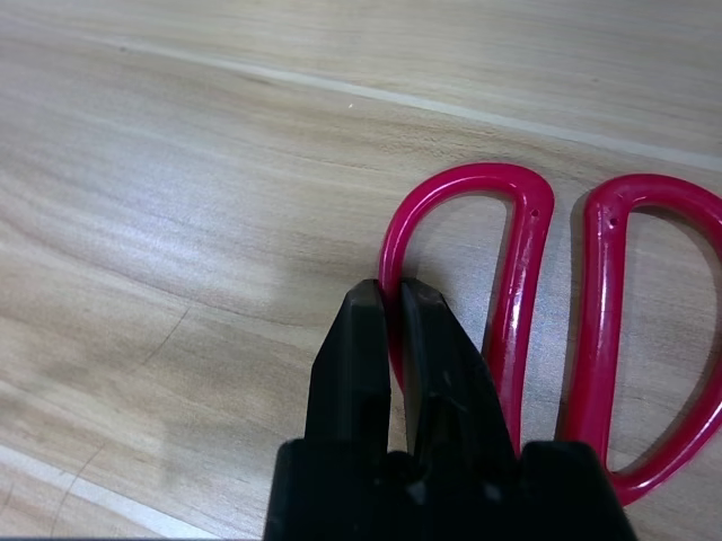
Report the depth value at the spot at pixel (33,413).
5.4 inches
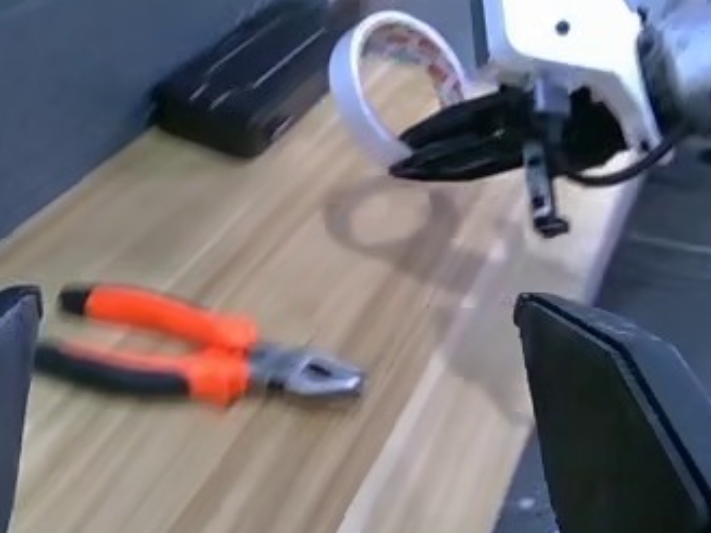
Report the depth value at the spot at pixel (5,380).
4.1 inches
